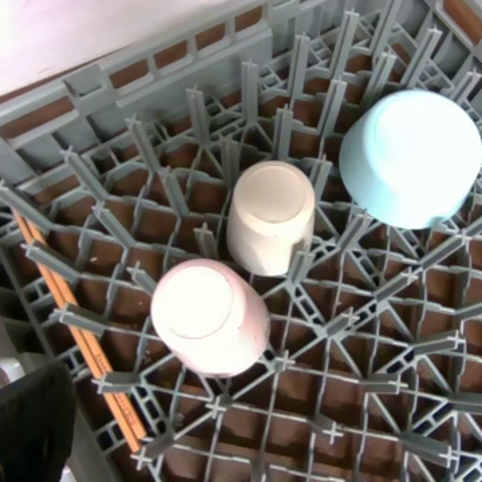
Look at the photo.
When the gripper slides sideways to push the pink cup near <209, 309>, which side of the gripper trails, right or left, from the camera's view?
right
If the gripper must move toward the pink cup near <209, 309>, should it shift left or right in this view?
left
